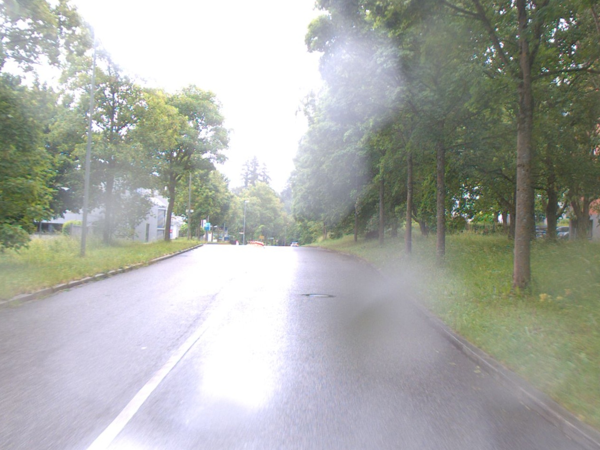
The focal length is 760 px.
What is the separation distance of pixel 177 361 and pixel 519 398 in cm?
352

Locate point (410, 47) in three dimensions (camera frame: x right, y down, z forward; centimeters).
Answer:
(317, -485, 2184)

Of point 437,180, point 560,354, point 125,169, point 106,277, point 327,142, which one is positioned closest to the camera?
point 560,354

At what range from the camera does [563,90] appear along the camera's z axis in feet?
93.4

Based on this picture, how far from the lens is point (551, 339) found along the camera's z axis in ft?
29.7

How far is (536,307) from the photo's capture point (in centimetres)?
1229

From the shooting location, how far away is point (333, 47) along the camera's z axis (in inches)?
915

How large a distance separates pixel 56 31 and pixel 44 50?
120 inches

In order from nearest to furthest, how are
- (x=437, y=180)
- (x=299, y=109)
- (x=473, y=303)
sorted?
(x=473, y=303)
(x=437, y=180)
(x=299, y=109)

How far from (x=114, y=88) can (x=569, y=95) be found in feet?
77.1

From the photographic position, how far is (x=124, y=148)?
3905 centimetres

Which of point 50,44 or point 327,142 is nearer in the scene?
point 50,44

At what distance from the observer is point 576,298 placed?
12777 mm

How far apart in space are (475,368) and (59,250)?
20467 millimetres

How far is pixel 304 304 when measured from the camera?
561 inches

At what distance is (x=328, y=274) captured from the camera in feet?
74.5

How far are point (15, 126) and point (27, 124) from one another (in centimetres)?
32

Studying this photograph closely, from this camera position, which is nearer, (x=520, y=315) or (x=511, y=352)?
(x=511, y=352)

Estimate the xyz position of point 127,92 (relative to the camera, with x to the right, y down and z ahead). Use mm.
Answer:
(-9575, -7018, 42597)

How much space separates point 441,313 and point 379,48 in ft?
39.6

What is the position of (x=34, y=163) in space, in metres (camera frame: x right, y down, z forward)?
(-7.36, -1.63, 21.28)

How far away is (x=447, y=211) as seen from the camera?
28241 millimetres

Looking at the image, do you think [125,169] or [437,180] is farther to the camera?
[125,169]
